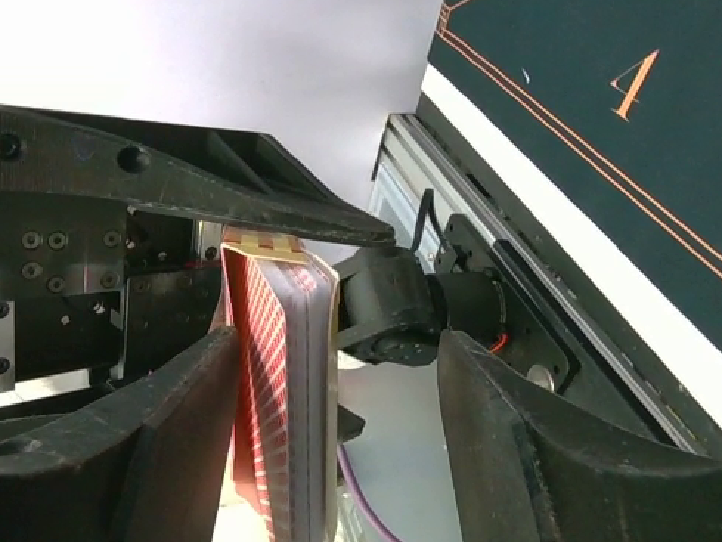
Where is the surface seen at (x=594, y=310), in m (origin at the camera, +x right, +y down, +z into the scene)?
(0.162, 0.027, 0.405)

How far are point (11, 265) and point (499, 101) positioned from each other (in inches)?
16.35

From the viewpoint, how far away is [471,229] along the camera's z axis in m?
0.53

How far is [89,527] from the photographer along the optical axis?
6.2 cm

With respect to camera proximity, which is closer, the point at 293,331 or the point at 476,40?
the point at 293,331

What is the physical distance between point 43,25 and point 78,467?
1.868 feet

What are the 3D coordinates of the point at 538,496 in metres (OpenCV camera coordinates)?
(0.023, 0.029, 0.074)

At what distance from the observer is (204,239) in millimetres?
230

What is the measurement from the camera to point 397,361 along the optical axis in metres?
0.45

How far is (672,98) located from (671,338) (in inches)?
5.56

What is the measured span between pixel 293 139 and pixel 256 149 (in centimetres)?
46.0

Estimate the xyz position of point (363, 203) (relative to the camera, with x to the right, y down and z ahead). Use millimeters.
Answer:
(4, -89, 763)

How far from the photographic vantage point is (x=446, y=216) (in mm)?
583

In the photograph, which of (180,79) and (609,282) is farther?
(180,79)

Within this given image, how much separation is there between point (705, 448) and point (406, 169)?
0.42m

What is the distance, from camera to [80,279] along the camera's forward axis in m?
0.19

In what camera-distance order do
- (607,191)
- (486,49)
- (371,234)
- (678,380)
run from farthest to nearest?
(486,49), (607,191), (678,380), (371,234)

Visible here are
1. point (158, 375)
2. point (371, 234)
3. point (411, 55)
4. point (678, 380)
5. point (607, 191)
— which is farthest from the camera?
point (411, 55)

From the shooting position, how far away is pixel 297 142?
67.3 cm

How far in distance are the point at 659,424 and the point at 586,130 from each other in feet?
0.65

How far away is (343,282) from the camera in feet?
1.47

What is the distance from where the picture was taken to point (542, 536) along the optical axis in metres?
0.07

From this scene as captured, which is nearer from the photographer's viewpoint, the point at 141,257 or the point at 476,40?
the point at 141,257
